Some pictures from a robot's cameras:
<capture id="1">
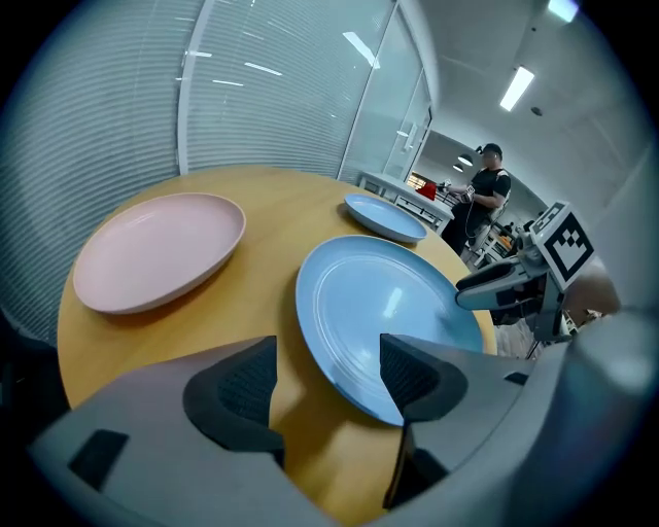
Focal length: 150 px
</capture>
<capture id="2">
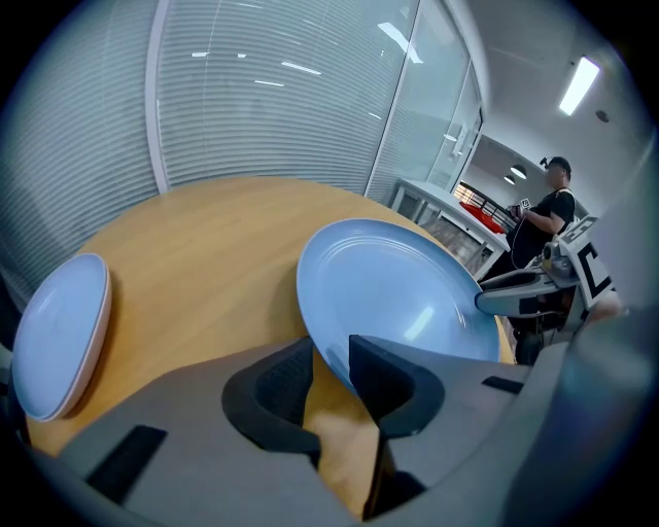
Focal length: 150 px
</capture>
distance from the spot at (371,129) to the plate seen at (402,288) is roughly 1.03 metres
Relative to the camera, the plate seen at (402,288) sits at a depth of 0.17 metres.
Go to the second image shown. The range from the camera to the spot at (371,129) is 0.75 metres.
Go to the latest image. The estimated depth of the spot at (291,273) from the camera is 0.23 metres.
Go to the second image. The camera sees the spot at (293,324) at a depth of 0.18 metres.
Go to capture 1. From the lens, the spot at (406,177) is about 3.35 metres away.
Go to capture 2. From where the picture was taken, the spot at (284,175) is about 0.67 metres away.
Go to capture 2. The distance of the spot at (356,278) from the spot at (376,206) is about 0.45 metres.
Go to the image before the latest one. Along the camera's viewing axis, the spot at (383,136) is 1.45 metres out.
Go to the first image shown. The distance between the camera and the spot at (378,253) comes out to 0.26 metres.
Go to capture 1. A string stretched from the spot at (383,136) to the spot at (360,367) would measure 2.13 metres.
